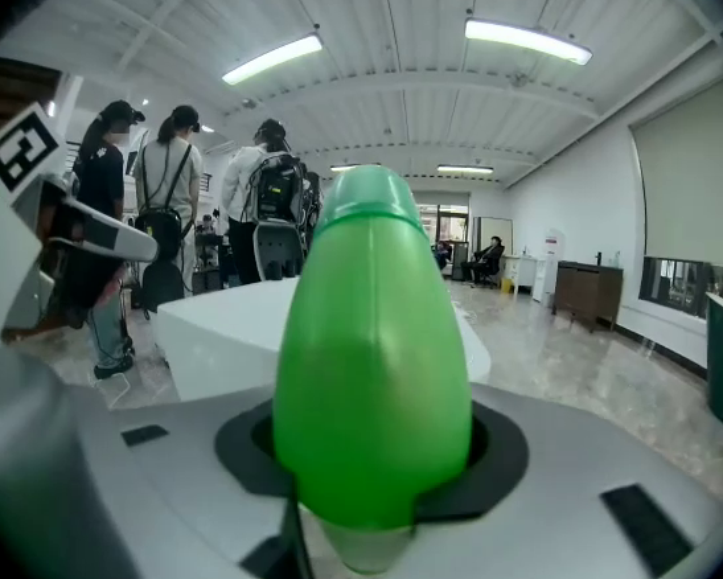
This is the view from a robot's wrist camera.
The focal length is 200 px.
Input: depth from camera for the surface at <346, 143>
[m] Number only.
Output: 3.611
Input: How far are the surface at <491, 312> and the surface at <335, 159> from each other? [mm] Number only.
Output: 4398
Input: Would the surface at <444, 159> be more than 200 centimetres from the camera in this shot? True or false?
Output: true
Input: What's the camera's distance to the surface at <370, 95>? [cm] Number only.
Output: 214.2
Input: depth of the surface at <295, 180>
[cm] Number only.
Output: 109.6
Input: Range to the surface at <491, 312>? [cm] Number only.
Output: 236.9
